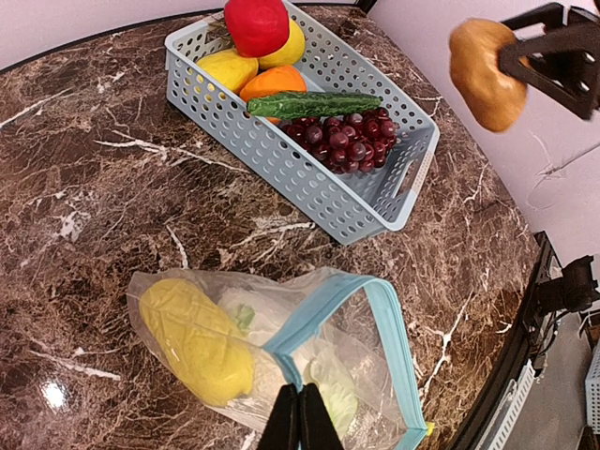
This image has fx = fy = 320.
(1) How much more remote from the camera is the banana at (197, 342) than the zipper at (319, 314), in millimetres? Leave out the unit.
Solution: 81
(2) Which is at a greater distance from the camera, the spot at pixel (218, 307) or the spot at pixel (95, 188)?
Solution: spot at pixel (95, 188)
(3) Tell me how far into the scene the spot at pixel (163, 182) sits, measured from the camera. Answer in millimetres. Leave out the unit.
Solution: 299
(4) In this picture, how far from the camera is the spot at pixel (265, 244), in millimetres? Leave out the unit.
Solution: 321
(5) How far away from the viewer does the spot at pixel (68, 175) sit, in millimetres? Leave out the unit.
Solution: 260
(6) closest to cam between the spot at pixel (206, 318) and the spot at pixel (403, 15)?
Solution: spot at pixel (206, 318)
